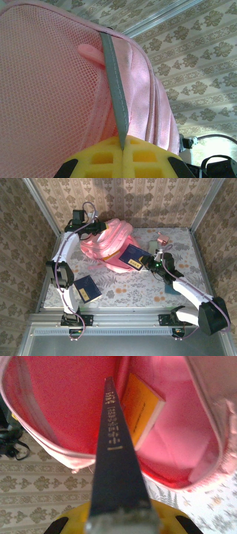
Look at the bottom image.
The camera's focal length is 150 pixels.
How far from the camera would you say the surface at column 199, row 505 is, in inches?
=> Somewhere near 9.9 inches.
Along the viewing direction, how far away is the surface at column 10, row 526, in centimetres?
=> Roughly 61.0 centimetres from the viewpoint.
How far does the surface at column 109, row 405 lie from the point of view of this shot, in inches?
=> 4.2 inches.
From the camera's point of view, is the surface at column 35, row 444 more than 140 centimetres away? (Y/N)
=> N.
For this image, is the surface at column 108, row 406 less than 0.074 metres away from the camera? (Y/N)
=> N.
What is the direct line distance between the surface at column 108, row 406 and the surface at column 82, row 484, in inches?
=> 28.5 inches or so.
